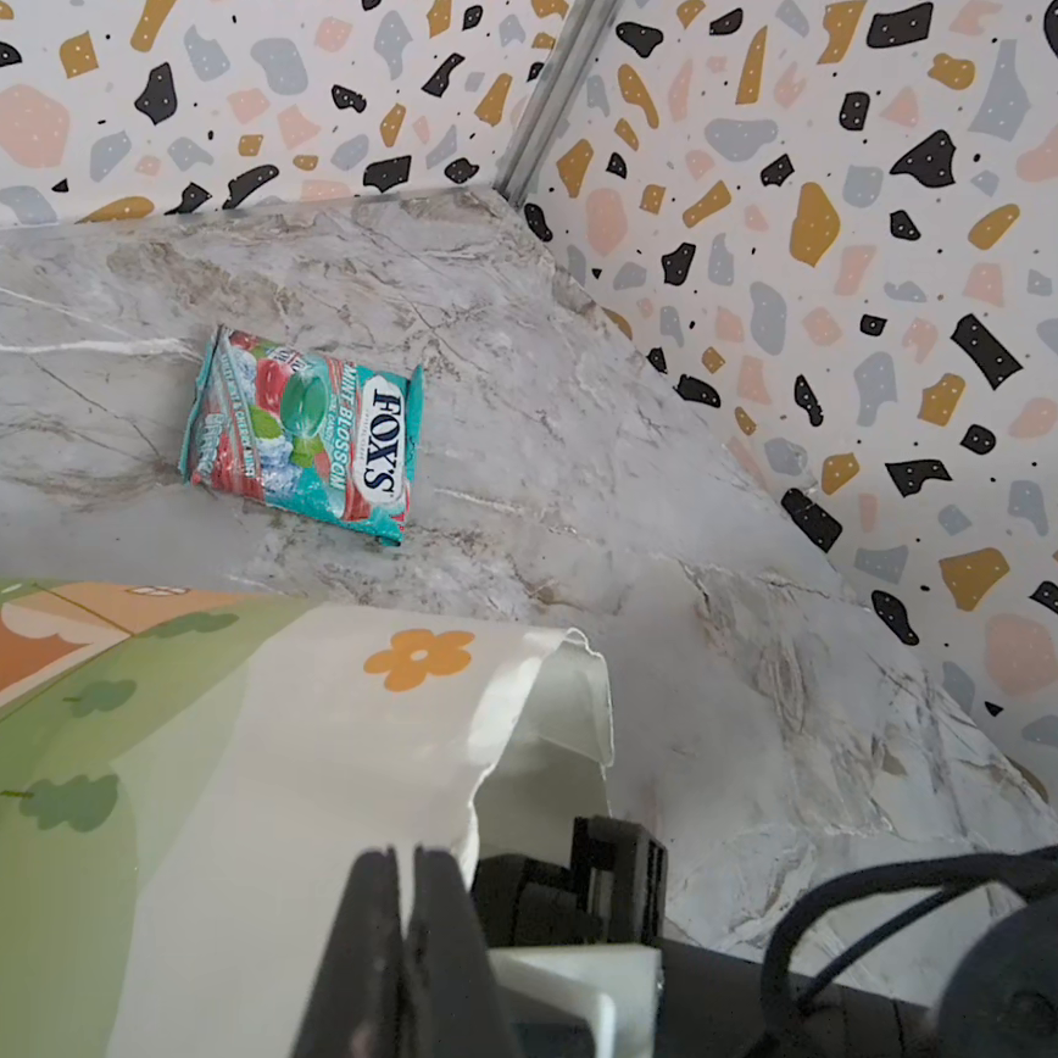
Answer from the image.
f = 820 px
[request] is a 30 cm opening between the fingers too small for the teal packet? (Y/N)
[reply] N
[request] Identify the direction, left or right, in which the teal packet must move to be horizontally centred in the picture.
[reply] Right
